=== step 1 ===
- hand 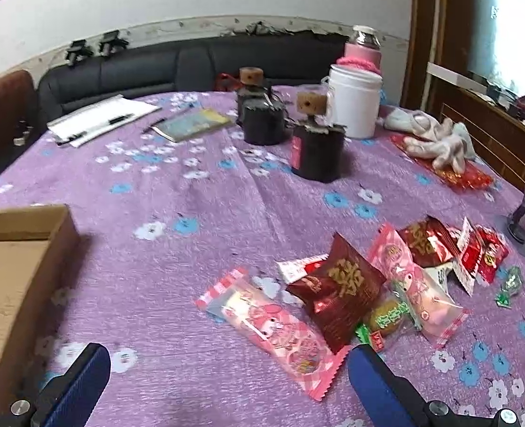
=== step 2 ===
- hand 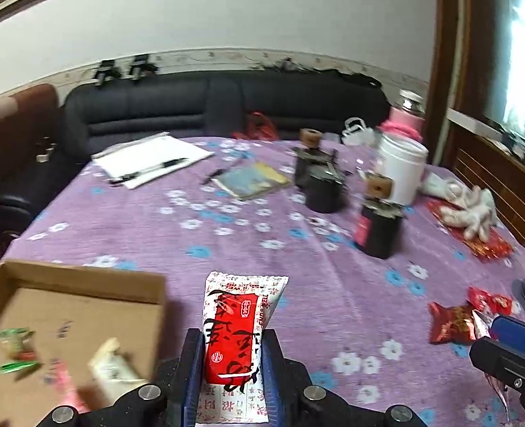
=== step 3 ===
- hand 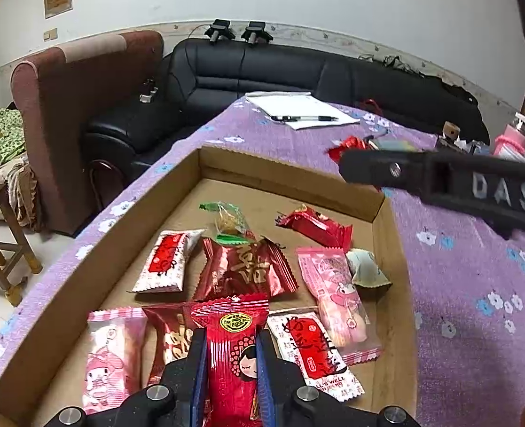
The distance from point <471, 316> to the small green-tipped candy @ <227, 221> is 24.3 cm.
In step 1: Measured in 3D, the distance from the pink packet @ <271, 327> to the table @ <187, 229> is 12.4 cm.
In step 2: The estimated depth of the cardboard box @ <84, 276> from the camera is 23.1 cm.
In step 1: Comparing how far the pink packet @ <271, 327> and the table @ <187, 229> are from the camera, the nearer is the pink packet.
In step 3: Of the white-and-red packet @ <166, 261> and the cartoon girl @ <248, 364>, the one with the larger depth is the white-and-red packet.
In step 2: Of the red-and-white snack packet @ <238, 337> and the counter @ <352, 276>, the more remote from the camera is the counter.
